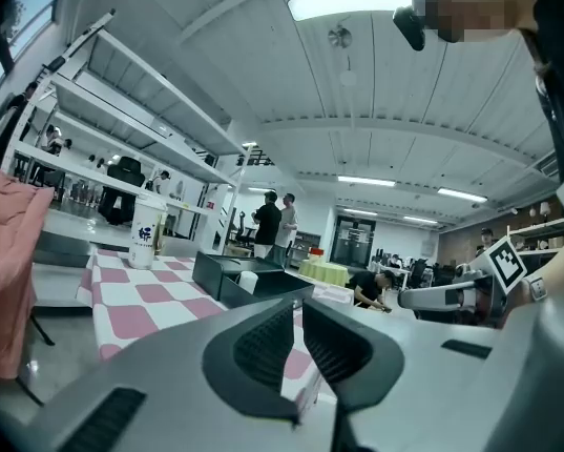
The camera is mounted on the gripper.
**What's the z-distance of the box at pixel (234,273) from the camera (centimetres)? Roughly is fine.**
37 cm

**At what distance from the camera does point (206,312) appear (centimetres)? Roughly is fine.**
27 cm

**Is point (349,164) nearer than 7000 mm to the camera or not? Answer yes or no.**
yes

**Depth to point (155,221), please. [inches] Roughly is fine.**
14 in

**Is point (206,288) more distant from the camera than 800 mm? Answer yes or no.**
no

